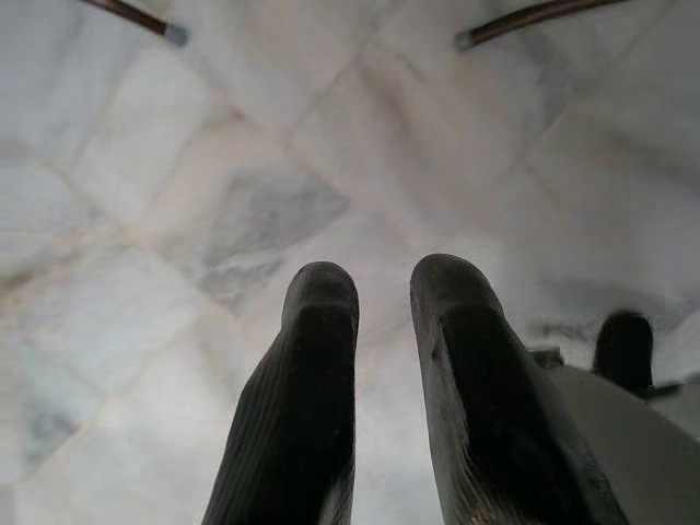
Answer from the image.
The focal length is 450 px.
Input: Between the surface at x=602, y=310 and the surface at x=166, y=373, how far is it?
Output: ~649 millimetres
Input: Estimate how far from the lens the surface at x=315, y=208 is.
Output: ~656 millimetres
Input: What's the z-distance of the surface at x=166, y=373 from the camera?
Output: ~686 millimetres
